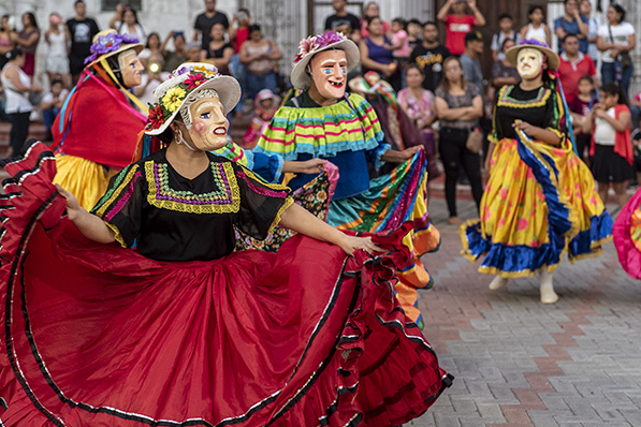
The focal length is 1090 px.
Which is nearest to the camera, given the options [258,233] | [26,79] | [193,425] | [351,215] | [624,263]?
[193,425]

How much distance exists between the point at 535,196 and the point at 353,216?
2.29 meters

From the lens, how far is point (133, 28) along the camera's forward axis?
18989mm

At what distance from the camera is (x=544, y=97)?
27.8 feet

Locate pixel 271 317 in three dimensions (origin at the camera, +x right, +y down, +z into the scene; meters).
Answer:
(-0.20, 0.43, 4.52)

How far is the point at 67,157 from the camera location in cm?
760

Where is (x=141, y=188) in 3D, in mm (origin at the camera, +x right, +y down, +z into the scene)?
(-769, -108, 4672)

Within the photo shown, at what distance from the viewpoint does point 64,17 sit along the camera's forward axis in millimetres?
23389

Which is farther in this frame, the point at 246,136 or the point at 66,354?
the point at 246,136

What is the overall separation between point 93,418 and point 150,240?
2.78ft

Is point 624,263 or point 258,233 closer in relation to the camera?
point 258,233

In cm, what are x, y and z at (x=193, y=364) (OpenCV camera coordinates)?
(-50, 60, 430)

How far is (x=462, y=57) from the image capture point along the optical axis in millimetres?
15078

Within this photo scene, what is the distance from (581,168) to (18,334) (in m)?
5.46

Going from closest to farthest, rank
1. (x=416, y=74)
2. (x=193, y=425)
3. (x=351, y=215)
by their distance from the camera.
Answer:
(x=193, y=425) → (x=351, y=215) → (x=416, y=74)

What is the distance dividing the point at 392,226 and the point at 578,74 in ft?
29.7

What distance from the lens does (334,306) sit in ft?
14.0

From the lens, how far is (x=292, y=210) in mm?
4813

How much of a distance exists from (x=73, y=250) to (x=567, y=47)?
11388mm

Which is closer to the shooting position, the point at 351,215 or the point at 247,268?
the point at 247,268

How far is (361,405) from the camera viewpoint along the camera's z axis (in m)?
4.53

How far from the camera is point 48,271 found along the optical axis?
14.7ft

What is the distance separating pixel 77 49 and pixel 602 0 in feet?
30.8
